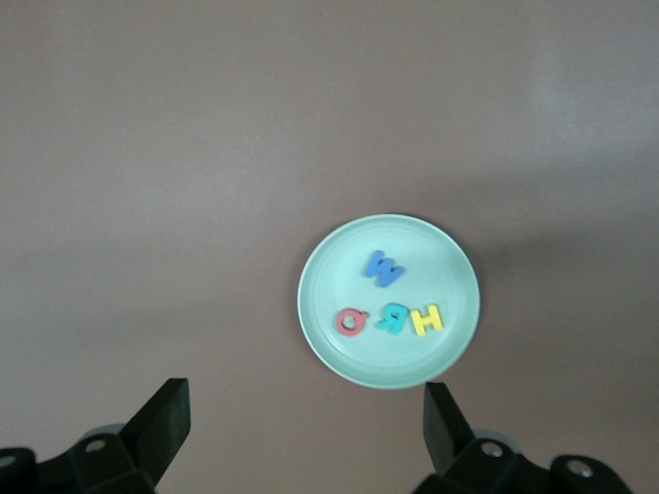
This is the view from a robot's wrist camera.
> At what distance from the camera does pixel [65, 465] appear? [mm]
101 millimeters
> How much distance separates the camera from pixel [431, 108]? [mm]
429 millimeters
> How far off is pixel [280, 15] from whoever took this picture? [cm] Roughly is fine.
43 centimeters
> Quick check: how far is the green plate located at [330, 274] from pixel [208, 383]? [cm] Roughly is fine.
21 centimeters
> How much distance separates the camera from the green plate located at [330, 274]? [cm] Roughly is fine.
46 centimeters
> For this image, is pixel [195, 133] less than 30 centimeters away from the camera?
no
